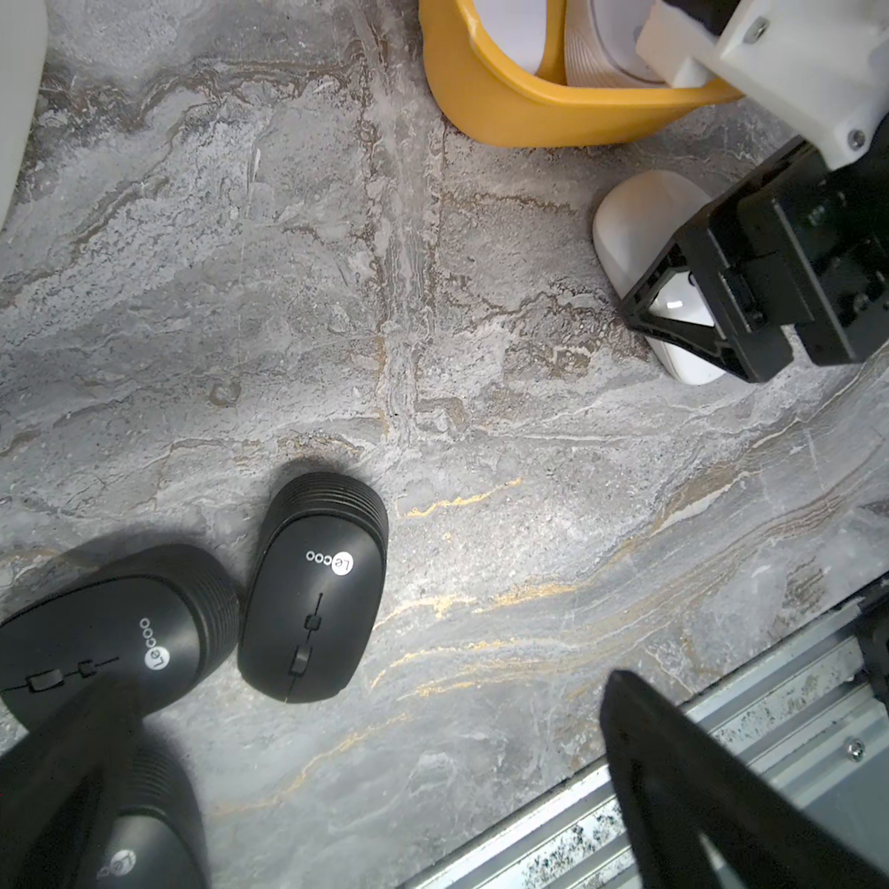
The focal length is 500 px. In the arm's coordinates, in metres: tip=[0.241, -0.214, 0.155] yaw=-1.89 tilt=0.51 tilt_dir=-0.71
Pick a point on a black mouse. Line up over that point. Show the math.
Black mouse: at (318, 581)
Going straight down, the gripper lands at: (315, 556)
Offset right in the picture ≈ 0.001 m
Offset up in the picture ≈ -0.010 m
Picture right, in the arm's axes = (cos(yaw), sin(yaw)) = (cos(-1.89), sin(-1.89)) = (-0.314, -0.949)
Picture up, in the arm's axes = (-sin(yaw), cos(yaw)) = (0.949, -0.314)
Move = offset right × picture right + offset up × picture up = 0.001 × (-0.314, -0.949) + (-0.010) × (0.949, -0.314) = (-0.010, 0.002) m
New position = tip + move = (0.241, -0.214) + (-0.010, 0.002) = (0.231, -0.212) m
Length of the move = √((-0.010)² + 0.002²) = 0.010 m
Lined up before the move (within 0.02 m)? 0.010 < 0.02, so yes
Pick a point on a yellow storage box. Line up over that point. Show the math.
Yellow storage box: at (506, 106)
Going straight down, the gripper lands at: (315, 556)
Offset right in the picture ≈ 0.077 m
Offset up in the picture ≈ 0.174 m
Picture right, in the arm's axes = (cos(yaw), sin(yaw)) = (cos(-1.89), sin(-1.89)) = (-0.314, -0.949)
Picture up, in the arm's axes = (-sin(yaw), cos(yaw)) = (0.949, -0.314)
Move = offset right × picture right + offset up × picture up = 0.077 × (-0.314, -0.949) + 0.174 × (0.949, -0.314) = (0.141, -0.128) m
New position = tip + move = (0.241, -0.214) + (0.141, -0.128) = (0.382, -0.342) m
Length of the move = √(0.141² + (-0.128)²) = 0.190 m
Lined up before the move (within 0.02 m)? 0.190 ≥ 0.02, so no
